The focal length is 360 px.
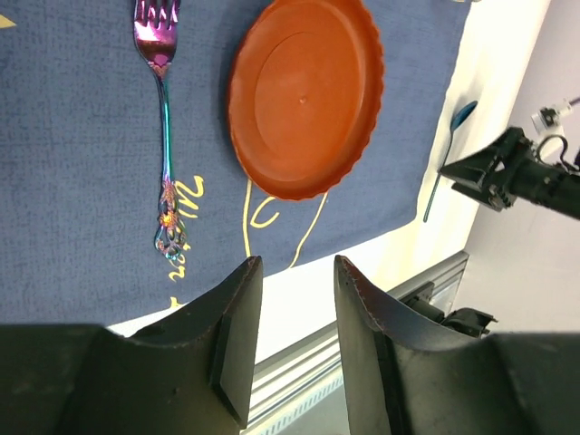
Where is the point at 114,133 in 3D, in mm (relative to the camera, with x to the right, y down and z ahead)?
(-108, -51, 212)

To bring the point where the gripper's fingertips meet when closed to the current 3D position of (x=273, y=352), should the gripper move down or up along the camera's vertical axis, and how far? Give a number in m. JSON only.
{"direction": "down", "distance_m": 0.145}

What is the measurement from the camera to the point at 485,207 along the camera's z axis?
84.4 centimetres

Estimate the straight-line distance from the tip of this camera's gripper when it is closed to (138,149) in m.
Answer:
0.141

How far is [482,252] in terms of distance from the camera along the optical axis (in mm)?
880

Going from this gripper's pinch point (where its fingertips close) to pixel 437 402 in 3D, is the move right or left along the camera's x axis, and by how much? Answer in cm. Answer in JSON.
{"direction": "right", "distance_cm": 1.7}

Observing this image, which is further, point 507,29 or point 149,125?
point 507,29

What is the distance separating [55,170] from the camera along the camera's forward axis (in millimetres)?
196

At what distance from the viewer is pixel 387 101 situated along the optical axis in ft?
1.315

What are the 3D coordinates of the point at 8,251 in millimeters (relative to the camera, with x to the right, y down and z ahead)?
(-160, 19, 195)

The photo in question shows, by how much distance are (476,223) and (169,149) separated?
82.7 centimetres

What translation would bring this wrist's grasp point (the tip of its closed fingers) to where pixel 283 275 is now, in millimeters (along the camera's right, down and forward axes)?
(-13, 42, 236)

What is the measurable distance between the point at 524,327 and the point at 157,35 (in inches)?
38.28

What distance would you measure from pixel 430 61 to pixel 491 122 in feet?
1.074

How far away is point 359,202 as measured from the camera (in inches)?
17.21

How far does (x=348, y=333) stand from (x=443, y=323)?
1.988 feet

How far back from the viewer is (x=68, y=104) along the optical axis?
0.624 feet

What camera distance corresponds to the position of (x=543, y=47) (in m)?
0.719

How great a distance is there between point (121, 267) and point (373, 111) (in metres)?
0.267

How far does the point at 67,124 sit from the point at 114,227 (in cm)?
7.0

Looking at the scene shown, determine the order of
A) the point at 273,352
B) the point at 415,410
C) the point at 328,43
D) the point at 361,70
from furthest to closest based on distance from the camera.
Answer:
the point at 273,352 → the point at 361,70 → the point at 328,43 → the point at 415,410

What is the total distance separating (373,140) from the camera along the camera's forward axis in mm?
409

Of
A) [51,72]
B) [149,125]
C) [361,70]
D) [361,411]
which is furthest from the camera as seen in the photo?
[361,70]

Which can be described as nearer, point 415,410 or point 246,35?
point 415,410

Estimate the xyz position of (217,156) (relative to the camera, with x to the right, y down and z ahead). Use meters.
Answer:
(-0.058, -0.047, 0.269)

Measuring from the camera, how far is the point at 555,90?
720 millimetres

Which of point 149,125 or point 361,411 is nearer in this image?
point 361,411
